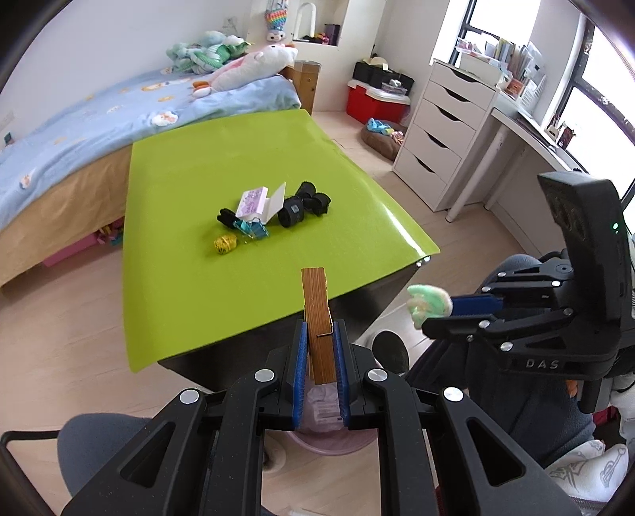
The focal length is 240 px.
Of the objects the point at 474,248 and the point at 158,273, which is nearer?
the point at 158,273

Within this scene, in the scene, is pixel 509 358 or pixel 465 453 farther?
pixel 509 358

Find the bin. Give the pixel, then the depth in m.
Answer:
(329, 441), 0.408 m

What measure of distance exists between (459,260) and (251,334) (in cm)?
96.1

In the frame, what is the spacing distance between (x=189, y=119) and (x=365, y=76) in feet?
4.960

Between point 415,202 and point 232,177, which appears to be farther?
point 415,202

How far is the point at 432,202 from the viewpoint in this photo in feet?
3.533

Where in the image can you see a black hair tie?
(226, 217)

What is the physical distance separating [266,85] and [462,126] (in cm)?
77.4

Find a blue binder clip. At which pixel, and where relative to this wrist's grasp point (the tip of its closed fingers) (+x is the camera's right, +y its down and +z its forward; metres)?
(251, 229), offset (-0.087, -0.085, 0.170)

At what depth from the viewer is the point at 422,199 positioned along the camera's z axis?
1.132m

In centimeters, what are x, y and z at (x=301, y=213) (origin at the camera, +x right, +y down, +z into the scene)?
(-2.6, -7.5, 32.5)

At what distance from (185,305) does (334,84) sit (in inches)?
75.72

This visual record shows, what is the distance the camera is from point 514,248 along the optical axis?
1094mm

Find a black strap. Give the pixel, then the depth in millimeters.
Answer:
(303, 204), 341 millimeters

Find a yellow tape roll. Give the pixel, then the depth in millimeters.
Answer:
[225,243], 289 millimeters

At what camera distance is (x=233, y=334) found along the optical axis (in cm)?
24.0

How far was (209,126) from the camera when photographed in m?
0.502

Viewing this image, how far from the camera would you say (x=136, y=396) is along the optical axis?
44.9 centimetres

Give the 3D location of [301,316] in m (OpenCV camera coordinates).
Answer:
(-0.022, 0.056, 0.283)

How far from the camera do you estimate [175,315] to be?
0.237m

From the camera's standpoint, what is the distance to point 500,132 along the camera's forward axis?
0.648 metres

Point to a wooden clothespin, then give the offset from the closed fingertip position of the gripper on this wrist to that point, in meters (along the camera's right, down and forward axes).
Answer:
(317, 317), offset (-0.001, -0.010, -0.010)
